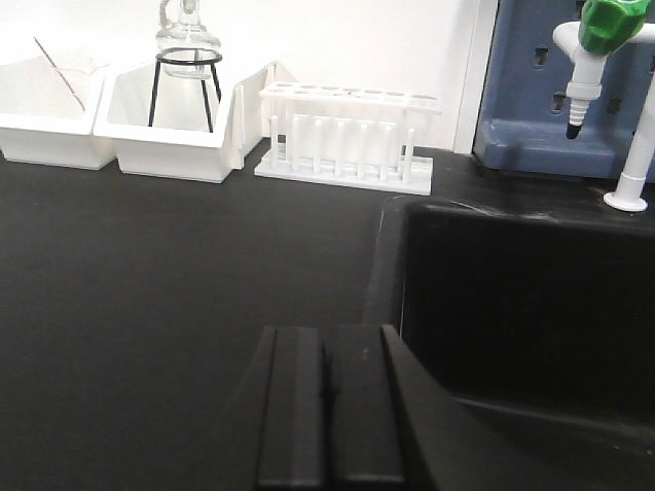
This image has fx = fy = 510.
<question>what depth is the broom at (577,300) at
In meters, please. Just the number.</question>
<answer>not in frame</answer>
